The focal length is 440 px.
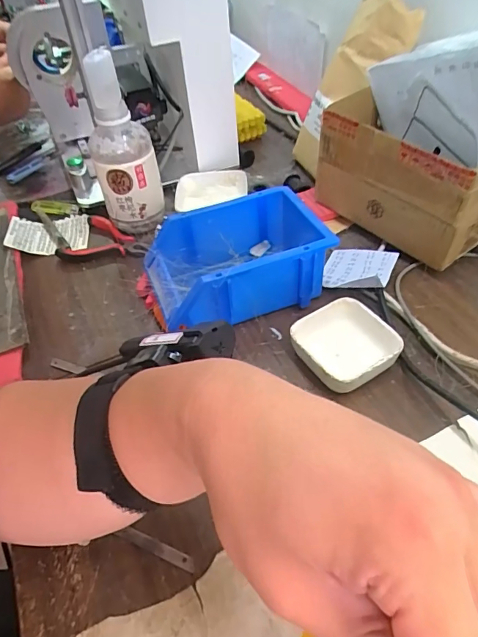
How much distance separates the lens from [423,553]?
12.4 cm

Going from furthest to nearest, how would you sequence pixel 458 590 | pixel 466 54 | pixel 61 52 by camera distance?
1. pixel 61 52
2. pixel 466 54
3. pixel 458 590

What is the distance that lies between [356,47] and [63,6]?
1.184 ft

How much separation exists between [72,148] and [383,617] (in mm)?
772

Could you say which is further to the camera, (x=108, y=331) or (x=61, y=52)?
(x=61, y=52)

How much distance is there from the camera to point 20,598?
0.308m

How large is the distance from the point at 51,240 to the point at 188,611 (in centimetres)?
47.2

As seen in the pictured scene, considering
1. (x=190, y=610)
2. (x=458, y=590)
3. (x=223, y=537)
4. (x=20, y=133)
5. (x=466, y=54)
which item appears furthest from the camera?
(x=20, y=133)

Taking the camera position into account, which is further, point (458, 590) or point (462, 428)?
point (462, 428)

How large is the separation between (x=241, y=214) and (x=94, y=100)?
0.203 metres

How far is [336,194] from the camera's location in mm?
556

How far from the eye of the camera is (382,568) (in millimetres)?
128

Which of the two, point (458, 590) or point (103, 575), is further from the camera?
point (103, 575)

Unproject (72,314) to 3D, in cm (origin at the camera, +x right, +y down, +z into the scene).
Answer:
(-18.6, -0.5, 49.8)

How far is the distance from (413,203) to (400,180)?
1.08 inches

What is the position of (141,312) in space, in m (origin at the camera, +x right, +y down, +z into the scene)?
(-0.109, -0.007, 0.496)

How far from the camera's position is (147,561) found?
32.0cm

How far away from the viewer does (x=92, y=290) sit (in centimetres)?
53.0

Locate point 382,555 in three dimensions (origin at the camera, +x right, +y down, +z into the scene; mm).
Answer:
(41, 68, 128)

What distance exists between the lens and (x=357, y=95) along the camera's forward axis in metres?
0.540

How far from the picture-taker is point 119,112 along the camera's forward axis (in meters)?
0.505

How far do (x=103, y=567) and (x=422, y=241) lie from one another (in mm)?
430

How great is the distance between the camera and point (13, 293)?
1.640 ft
